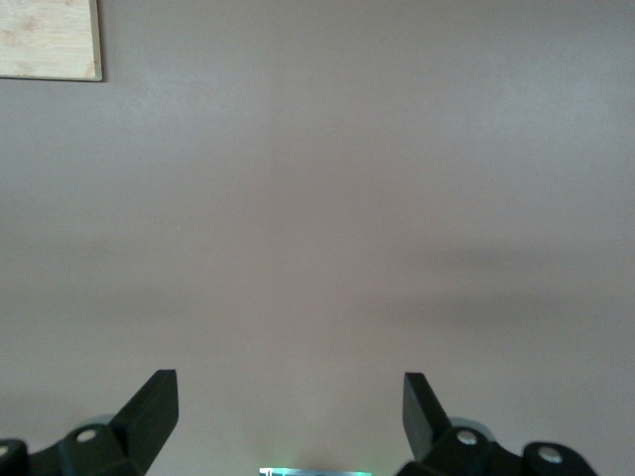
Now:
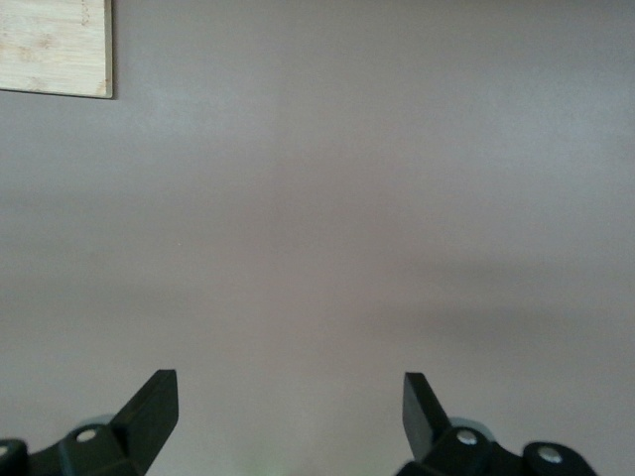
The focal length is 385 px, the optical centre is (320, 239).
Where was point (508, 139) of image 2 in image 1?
[510, 105]
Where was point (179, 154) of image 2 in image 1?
[173, 135]
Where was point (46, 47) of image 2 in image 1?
[30, 29]
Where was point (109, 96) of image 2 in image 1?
[99, 79]
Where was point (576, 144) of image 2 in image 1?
[581, 106]
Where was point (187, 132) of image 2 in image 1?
[180, 112]
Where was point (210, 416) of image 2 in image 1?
[219, 401]
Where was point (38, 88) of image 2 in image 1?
[25, 73]
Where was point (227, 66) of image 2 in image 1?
[218, 42]
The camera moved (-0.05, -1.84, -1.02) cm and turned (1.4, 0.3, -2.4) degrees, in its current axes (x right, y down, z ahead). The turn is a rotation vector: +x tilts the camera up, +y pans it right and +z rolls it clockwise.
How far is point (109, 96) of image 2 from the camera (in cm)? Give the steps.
In image 1: (99, 79)
Lens distortion: small
Without the rotation = (99, 79) rotated by (-1.4, -0.3, 2.4) degrees = (105, 80)
Parallax in y = 80 − 96 = -16 px
Pixels from centre = 80 − 239 = -159 px
Depth = (focal length × move down − pixels from centre × move ahead) / parallax = (385 × (-1.84) − (-159) × (-1.02)) / (-16) = (-708.4 − 162.18) / (-16) = -870.58 / (-16) = 54.4 cm
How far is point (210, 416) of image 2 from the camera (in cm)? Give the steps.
In image 1: (219, 401)
Lens distortion: small
Without the rotation = (219, 401) rotated by (-1.4, -0.3, 2.4) degrees = (209, 408)
Parallax in y = 408 − 416 = -8 px, too small to triangulate
Depth by eye ≈ 63.3 cm
